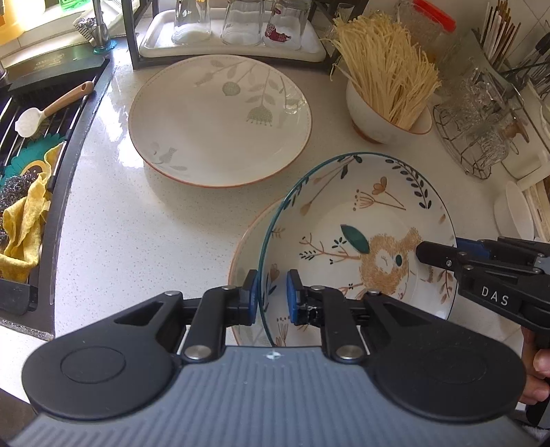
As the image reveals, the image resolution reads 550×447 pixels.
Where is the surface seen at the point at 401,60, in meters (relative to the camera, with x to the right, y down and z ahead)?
(0.148, -0.183, 0.234)

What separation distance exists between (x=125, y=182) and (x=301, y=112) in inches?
7.60

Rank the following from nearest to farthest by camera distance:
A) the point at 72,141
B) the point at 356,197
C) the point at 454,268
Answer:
the point at 454,268 < the point at 356,197 < the point at 72,141

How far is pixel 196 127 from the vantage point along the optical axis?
0.258 metres

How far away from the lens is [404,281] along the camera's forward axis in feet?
0.659

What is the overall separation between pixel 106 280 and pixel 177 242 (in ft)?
0.246

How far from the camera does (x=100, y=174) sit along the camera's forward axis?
0.708 feet

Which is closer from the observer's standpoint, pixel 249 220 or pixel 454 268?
pixel 454 268

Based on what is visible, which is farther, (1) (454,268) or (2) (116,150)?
(2) (116,150)

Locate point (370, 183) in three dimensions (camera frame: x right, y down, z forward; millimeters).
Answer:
(77, -26, 195)

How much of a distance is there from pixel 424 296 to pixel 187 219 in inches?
8.81

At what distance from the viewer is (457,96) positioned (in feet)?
0.963

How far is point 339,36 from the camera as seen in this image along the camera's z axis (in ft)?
0.755

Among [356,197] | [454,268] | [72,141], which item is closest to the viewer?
[454,268]

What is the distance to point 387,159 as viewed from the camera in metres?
0.183

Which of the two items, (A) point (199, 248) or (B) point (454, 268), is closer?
(B) point (454, 268)

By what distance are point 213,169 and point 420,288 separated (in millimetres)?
224

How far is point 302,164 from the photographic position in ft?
0.884

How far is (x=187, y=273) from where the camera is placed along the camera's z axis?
0.204 meters

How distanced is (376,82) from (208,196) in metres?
0.215

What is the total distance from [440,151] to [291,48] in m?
0.284

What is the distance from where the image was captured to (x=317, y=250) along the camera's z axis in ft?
0.615

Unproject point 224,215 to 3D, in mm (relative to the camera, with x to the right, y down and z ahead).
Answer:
(-46, -1, 230)
